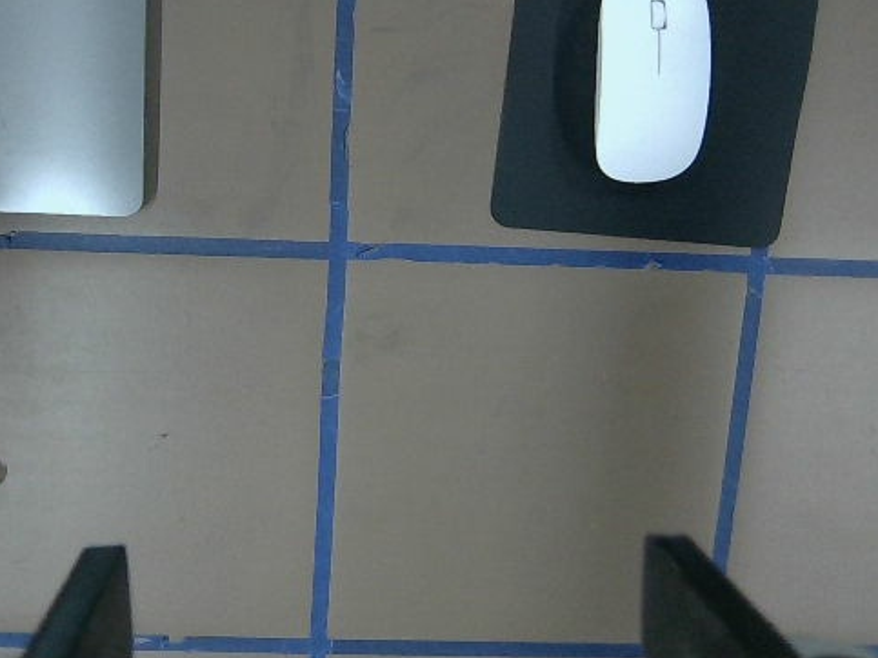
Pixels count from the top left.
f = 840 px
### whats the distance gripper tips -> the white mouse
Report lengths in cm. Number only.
35.9

